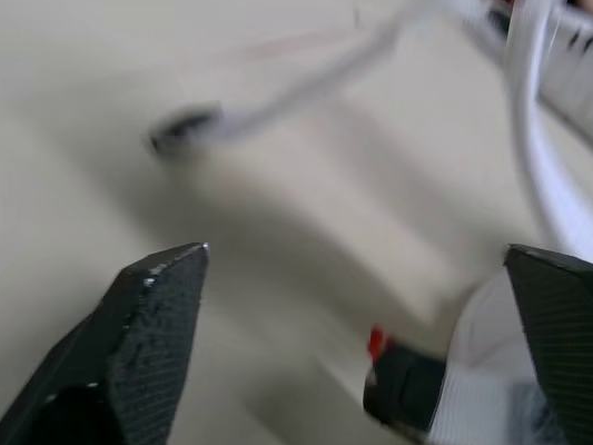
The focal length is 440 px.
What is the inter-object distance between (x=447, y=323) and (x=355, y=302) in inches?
1.63

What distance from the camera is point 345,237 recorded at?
0.568ft

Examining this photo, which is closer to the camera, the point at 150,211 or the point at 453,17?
the point at 150,211

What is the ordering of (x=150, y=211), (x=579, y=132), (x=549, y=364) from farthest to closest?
1. (x=579, y=132)
2. (x=150, y=211)
3. (x=549, y=364)

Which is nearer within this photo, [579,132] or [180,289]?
[180,289]

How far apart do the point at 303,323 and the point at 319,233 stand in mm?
42

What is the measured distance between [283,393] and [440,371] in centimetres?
4.4

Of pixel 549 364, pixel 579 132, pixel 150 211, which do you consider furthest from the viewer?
pixel 579 132

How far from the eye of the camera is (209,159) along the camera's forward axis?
0.167 metres

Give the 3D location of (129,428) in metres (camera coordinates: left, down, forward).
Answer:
(0.024, 0.029, 0.062)

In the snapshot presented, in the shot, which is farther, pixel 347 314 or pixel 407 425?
pixel 347 314

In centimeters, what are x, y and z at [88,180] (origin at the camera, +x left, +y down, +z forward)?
(6.6, -1.3, 14.2)

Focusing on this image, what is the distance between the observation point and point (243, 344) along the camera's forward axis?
123 mm

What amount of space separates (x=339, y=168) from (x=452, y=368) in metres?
0.118

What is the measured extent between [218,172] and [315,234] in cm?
4.3

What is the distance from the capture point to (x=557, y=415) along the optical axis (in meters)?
0.073

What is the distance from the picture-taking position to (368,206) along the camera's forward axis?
0.629 feet

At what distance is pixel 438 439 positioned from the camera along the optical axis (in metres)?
0.090

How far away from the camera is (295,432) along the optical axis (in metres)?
0.113

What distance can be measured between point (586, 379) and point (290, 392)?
0.243ft

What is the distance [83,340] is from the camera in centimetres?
6.3

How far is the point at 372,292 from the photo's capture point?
0.527 ft

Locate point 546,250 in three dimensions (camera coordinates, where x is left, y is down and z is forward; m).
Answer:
(-0.054, 0.006, 0.092)
